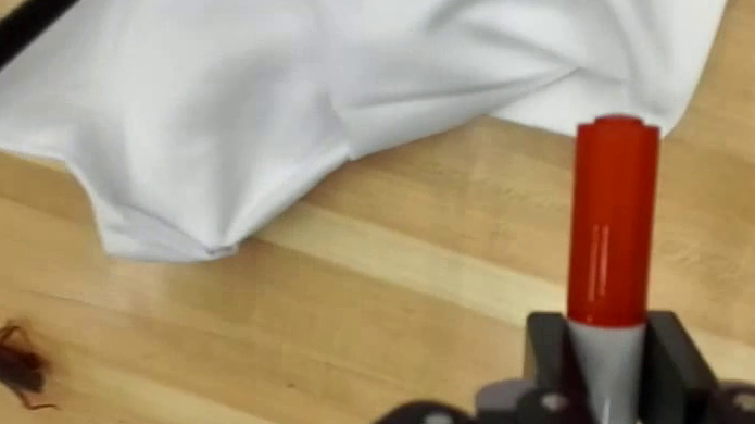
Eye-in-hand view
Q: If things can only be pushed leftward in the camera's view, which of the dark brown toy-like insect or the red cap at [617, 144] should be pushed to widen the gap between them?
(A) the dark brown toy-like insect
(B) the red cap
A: A
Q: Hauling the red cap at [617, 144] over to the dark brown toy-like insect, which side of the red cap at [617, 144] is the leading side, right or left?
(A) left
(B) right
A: A
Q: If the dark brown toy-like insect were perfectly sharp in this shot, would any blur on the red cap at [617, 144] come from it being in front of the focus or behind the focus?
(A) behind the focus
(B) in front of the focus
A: B
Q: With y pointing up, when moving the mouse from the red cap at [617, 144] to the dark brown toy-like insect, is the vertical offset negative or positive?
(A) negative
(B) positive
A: A
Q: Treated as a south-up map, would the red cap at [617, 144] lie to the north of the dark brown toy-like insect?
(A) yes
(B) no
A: B
